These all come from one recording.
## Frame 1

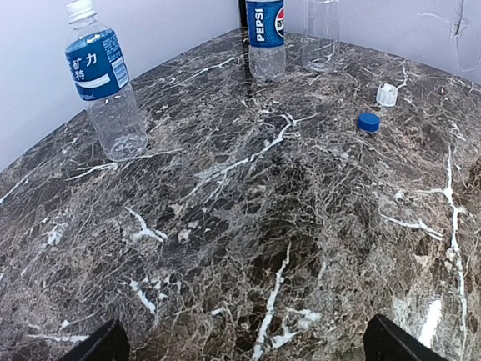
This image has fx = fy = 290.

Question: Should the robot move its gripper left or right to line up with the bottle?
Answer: left

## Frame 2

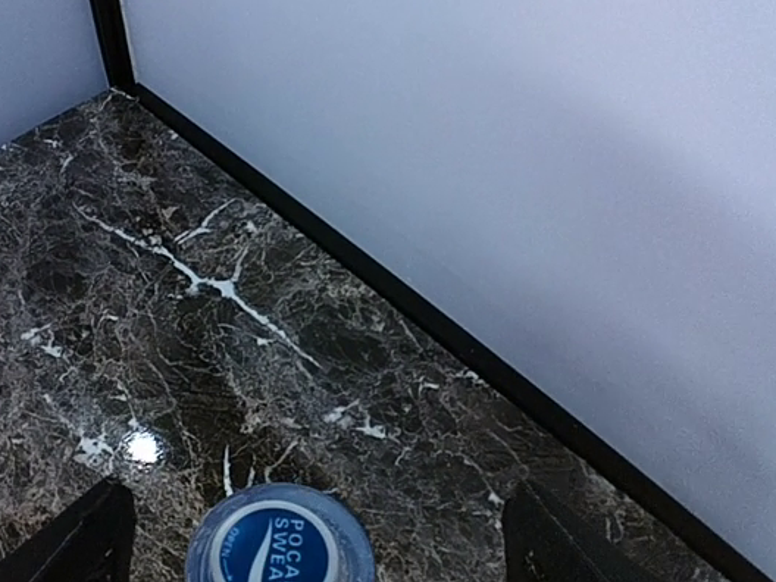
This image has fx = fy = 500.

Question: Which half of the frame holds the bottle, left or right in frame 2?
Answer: left

